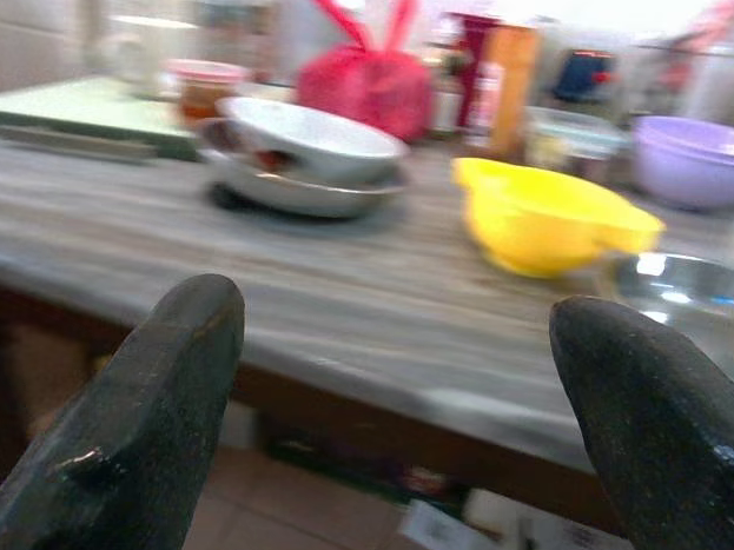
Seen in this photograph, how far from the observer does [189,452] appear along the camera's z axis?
0.234 ft

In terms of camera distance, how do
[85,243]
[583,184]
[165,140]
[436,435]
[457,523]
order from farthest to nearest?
[457,523] > [165,140] > [583,184] > [85,243] > [436,435]

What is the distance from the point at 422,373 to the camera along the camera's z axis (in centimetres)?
24.0

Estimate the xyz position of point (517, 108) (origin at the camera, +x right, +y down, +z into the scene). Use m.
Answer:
(0.174, -0.192, 0.553)

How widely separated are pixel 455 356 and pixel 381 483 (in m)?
0.83

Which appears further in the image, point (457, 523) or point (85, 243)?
point (457, 523)

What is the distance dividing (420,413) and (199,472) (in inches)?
6.63

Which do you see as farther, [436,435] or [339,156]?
[339,156]

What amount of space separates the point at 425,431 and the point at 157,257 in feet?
0.65

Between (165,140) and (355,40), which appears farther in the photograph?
(355,40)

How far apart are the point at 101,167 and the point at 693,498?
0.47 metres

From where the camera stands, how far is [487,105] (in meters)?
0.55

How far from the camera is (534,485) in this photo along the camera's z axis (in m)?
0.23

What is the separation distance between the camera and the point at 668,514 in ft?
0.21

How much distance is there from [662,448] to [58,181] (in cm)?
44.3

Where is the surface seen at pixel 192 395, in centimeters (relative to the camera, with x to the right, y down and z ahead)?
(-2.6, 1.8, 7.1)

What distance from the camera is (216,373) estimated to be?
0.08 m

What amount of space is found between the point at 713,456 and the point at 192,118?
0.50 meters

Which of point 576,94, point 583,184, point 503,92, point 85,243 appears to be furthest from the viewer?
point 576,94

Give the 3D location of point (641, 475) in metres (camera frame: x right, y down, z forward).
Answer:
(0.041, 0.030, 0.071)

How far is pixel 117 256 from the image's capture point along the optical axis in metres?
0.30

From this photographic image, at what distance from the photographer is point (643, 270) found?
0.992 feet

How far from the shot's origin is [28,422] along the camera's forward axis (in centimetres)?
55.1
